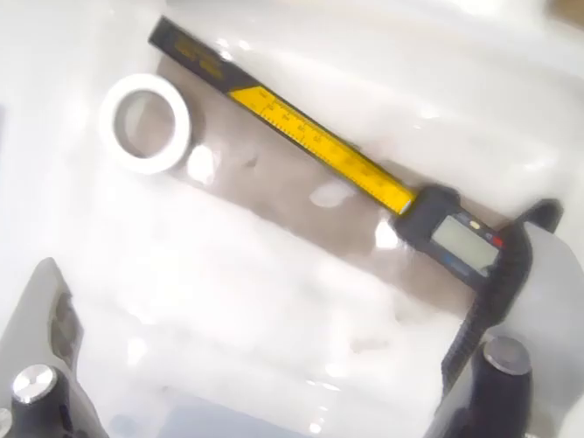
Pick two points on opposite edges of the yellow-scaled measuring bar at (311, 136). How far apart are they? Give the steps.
Actual size ~ 16.1 cm
Endpoints: (155, 28), (409, 204)
Size in pixels = sqrt((409 - 155)**2 + (204 - 28)**2) = 309 px
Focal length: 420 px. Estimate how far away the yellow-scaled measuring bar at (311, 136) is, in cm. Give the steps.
Distance from the camera = focal length * actual size / size in pixels = 420 * 16.1 / 309 = 21.9 cm
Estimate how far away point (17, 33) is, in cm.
23.1
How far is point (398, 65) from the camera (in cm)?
21.6
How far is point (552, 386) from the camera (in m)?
0.082
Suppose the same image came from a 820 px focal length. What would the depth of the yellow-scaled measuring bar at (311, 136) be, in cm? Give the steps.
Distance from the camera = focal length * actual size / size in pixels = 820 * 16.1 / 309 = 42.7 cm
